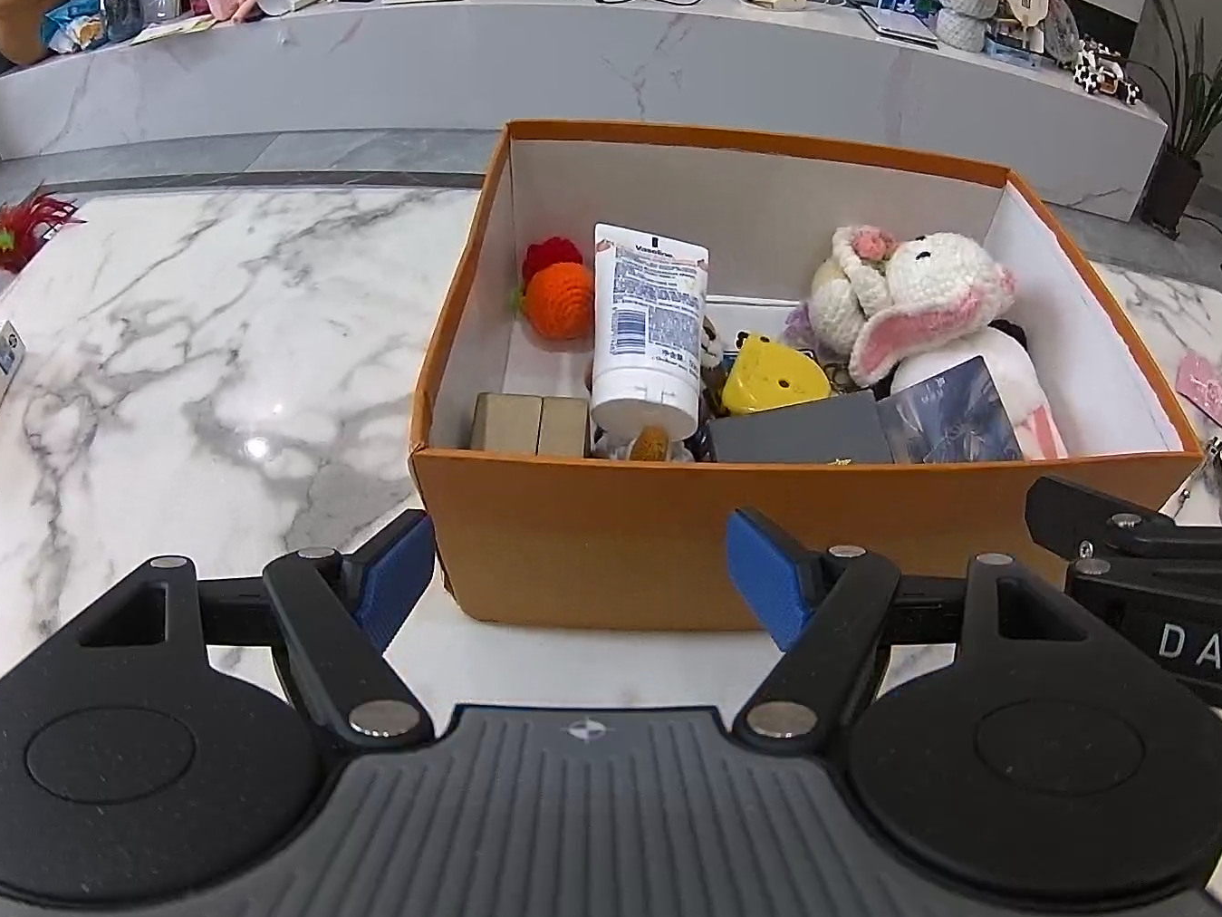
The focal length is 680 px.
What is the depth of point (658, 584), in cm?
22.8
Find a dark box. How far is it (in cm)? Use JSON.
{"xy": [800, 439], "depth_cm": 26.3}
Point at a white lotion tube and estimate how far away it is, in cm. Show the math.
Pixel: (648, 331)
Edge pixels: (593, 330), (703, 337)
Size in pixels = sqrt((703 - 593)^2 + (337 - 330)^2) = 110 px
Real size: about 4.6 cm
Depth = focal length * real size / size in pixels = 680 * 4.6 / 110 = 28.4 cm
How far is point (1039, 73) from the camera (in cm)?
119.3
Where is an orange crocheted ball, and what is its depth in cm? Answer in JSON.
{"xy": [560, 299], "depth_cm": 35.5}
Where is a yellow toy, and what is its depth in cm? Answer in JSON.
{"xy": [773, 376], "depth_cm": 31.1}
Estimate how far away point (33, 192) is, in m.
1.407
